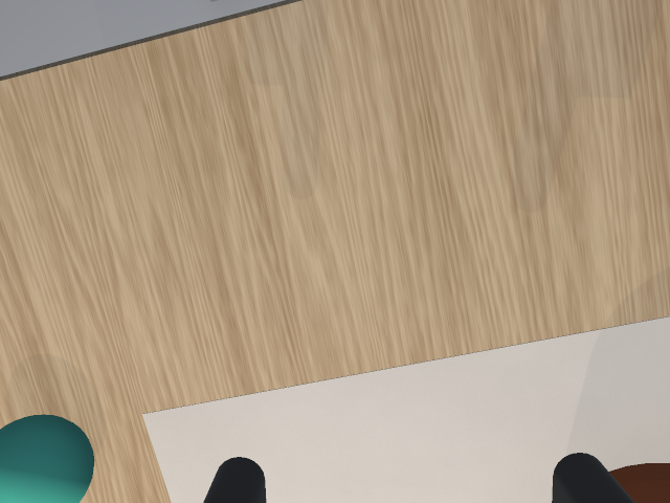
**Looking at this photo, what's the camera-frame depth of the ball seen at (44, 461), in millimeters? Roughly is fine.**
about 180 mm

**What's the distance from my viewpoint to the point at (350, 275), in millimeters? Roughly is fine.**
about 185 mm

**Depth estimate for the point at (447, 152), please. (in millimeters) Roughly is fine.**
about 173 mm

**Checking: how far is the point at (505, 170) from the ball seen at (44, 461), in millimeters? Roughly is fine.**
about 183 mm

